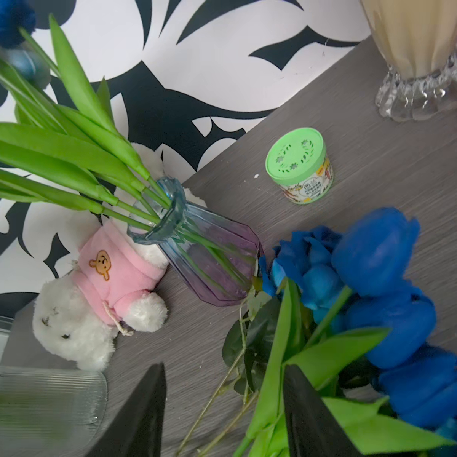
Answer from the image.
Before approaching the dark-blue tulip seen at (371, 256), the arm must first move 66 millimeters to the right and 21 millimeters up.
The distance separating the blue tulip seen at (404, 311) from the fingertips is 93 millimeters.
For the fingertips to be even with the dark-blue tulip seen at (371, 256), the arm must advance 45 millimeters.
